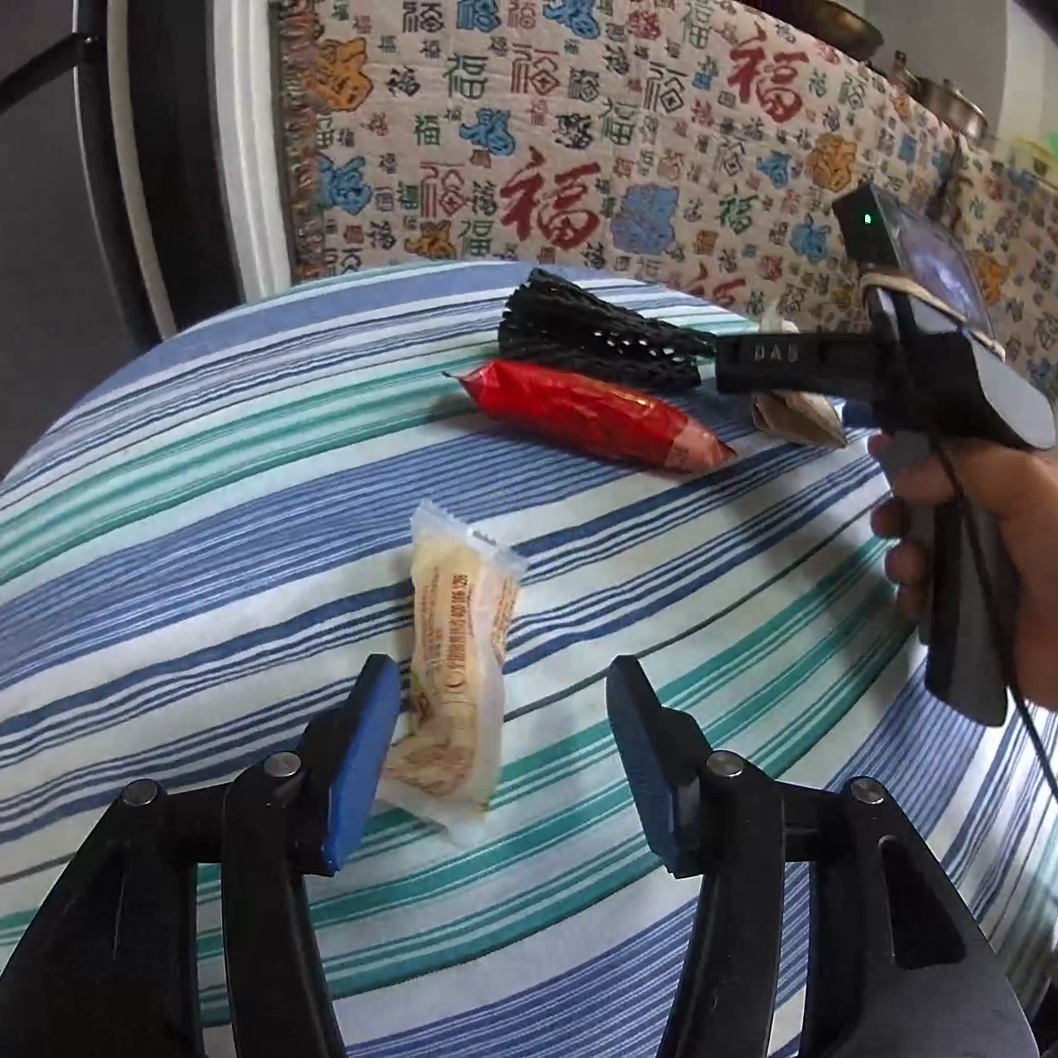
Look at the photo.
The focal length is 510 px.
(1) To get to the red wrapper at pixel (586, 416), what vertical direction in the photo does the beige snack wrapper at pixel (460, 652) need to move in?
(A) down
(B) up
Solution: (B) up
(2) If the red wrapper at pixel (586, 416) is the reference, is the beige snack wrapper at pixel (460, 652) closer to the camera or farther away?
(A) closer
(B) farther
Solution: (A) closer
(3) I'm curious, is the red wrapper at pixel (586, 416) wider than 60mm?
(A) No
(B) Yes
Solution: (A) No
